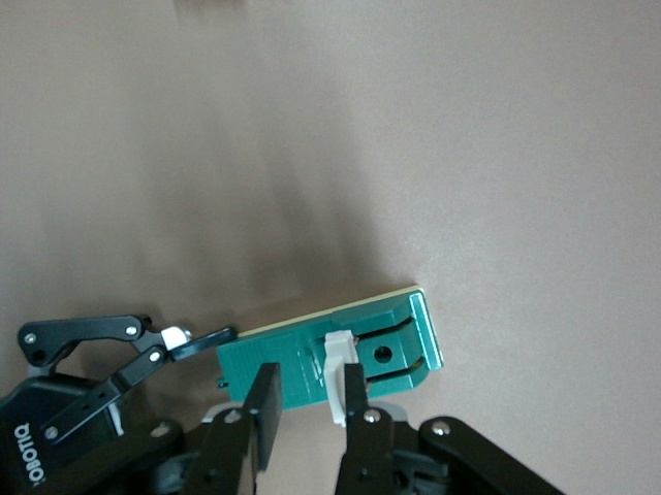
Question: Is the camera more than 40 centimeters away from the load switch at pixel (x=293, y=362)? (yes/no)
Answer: No

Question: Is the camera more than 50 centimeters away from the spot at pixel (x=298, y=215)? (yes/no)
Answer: No

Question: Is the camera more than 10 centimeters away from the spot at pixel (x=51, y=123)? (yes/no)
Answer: Yes

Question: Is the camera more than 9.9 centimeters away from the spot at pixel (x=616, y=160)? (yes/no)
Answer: Yes

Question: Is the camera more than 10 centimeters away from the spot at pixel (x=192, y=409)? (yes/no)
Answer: Yes

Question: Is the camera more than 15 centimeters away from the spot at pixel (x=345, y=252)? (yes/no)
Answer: Yes

